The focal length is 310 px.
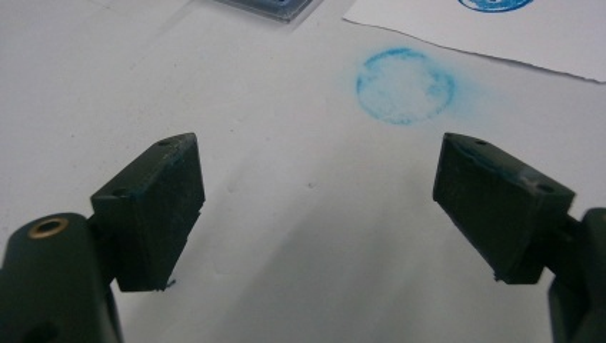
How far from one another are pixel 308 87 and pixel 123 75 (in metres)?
0.12

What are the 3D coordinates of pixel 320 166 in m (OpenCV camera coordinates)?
(0.008, -0.002, 0.137)

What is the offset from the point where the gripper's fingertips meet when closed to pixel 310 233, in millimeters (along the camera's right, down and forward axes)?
(-2, 29, 16)

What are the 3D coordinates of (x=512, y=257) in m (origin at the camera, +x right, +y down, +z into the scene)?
(0.049, 0.020, 0.072)

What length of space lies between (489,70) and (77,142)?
22.0 cm

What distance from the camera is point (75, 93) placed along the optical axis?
0.20 metres

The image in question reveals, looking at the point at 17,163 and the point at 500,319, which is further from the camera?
the point at 17,163

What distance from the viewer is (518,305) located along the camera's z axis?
9.8 cm

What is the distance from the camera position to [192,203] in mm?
93

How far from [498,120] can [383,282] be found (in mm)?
85

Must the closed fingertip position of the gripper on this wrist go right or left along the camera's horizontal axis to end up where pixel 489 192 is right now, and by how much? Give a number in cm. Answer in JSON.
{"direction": "right", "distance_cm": 4.2}

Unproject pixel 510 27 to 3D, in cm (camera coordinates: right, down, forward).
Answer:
(10.5, -7.3, 15.5)

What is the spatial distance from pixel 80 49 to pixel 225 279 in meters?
0.21

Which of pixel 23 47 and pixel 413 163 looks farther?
pixel 23 47

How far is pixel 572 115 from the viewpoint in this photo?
127 mm

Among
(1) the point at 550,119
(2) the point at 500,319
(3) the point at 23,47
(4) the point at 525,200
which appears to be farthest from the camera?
(3) the point at 23,47

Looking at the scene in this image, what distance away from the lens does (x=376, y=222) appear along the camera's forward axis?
0.12 metres

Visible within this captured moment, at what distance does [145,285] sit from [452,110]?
5.29 inches

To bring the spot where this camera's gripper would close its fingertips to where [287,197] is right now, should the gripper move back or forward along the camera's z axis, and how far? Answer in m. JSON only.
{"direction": "forward", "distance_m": 0.025}

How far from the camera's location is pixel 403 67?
156mm

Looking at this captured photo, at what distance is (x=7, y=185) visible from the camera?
16.8 cm

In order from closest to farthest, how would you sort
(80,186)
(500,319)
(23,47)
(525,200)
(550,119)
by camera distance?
(525,200), (500,319), (550,119), (80,186), (23,47)

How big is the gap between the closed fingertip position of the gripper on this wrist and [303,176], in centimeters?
3.0

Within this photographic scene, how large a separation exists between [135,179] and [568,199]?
0.312 feet

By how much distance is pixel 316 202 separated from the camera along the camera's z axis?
0.425 feet

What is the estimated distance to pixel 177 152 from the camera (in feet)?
0.28

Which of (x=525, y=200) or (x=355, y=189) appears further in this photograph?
(x=355, y=189)
